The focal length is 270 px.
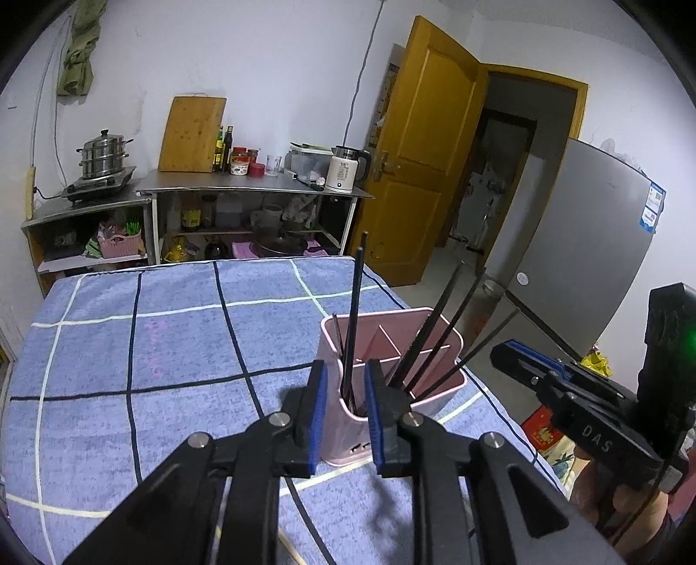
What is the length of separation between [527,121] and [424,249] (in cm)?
202.5

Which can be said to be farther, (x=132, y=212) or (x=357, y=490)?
(x=132, y=212)

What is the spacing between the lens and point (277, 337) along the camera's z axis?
0.40m

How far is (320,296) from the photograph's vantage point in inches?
20.41

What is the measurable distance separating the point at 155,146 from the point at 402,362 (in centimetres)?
159.2

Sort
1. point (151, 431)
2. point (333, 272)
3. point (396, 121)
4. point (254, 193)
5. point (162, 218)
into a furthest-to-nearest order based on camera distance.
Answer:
point (254, 193)
point (396, 121)
point (162, 218)
point (333, 272)
point (151, 431)

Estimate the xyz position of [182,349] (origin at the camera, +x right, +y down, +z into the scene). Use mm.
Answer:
(-227, 71, 323)

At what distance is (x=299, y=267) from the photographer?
57.4 centimetres

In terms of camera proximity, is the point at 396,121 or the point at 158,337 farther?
the point at 396,121

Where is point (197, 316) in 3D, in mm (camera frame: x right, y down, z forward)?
(-235, 29, 382)

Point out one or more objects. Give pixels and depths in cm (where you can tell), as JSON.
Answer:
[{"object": "open wooden door", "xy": [435, 144], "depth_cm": 146.0}, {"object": "blue checked tablecloth", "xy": [174, 339], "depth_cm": 33.1}, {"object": "grey fridge", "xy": [587, 244]}, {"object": "pink divided utensil holder", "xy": [435, 385], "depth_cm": 22.1}]

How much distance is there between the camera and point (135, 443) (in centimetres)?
19.4

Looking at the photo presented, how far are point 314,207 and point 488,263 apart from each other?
2231 millimetres

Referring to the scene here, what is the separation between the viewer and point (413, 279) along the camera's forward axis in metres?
2.19

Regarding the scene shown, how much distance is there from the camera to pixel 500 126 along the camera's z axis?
2394mm

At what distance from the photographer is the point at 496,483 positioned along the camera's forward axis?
0.04 m

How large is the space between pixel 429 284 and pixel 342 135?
4.797 ft

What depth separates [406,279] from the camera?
2148 millimetres
